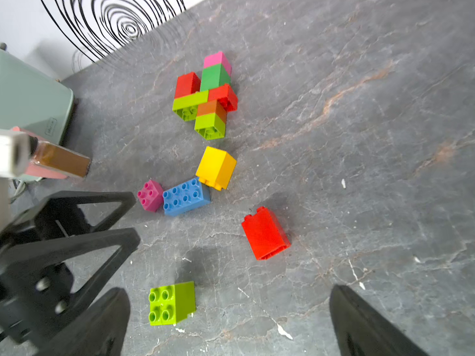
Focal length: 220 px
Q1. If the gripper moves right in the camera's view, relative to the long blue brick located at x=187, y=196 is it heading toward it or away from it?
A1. Away from it.

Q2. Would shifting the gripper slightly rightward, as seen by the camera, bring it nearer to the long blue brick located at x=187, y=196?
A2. No.

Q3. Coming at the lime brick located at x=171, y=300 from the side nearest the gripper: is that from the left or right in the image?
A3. Right.

